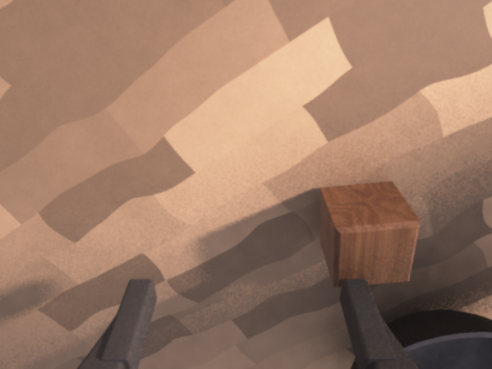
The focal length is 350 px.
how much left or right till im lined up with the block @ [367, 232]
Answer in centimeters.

right by 3.6 cm

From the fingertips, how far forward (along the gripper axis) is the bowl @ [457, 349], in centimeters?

2.1 cm

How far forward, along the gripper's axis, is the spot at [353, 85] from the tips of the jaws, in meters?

0.027 m

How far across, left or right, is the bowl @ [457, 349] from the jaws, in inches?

right by 4.0 in

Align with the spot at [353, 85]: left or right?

right

